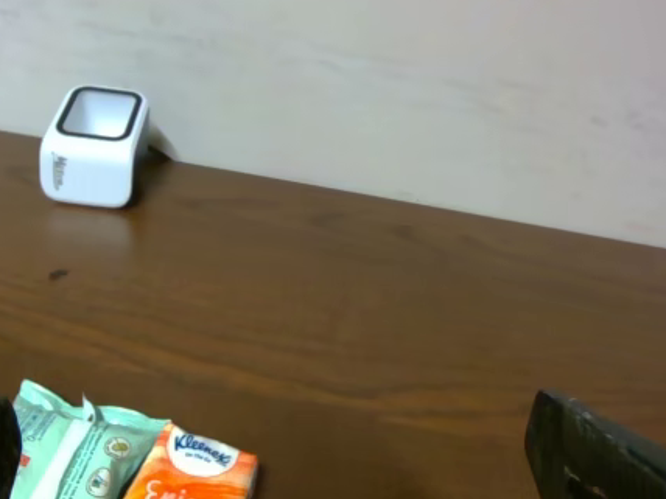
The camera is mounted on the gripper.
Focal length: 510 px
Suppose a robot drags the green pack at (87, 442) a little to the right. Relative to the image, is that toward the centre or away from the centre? toward the centre
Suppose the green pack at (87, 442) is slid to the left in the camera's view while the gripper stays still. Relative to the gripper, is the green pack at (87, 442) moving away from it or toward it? away from it
